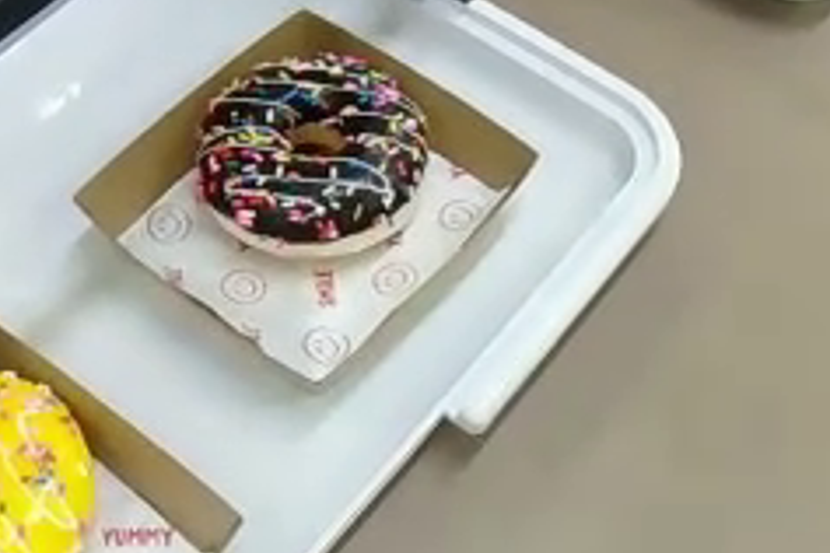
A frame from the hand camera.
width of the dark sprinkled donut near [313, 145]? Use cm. 9.0
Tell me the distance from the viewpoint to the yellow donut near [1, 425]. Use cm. 43.6
